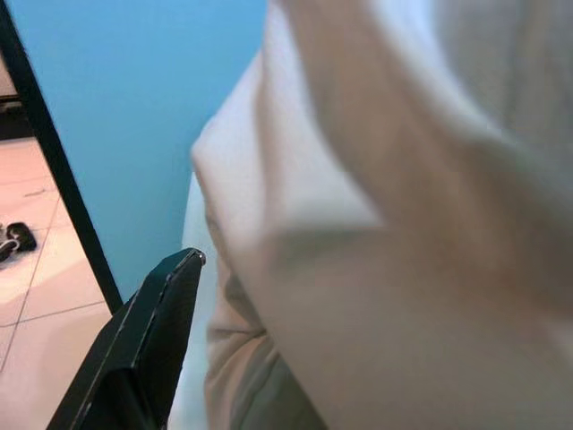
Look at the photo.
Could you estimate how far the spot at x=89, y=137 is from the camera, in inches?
The camera is 19.0 in from the spot at x=89, y=137.

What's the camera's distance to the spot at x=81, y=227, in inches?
I'd estimate 21.6 in.

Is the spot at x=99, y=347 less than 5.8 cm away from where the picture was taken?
no

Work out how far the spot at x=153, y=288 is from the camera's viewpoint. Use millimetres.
Maybe 84 mm.

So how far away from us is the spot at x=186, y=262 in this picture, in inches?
Approximately 3.9 in.

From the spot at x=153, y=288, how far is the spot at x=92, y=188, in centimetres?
50.3 cm

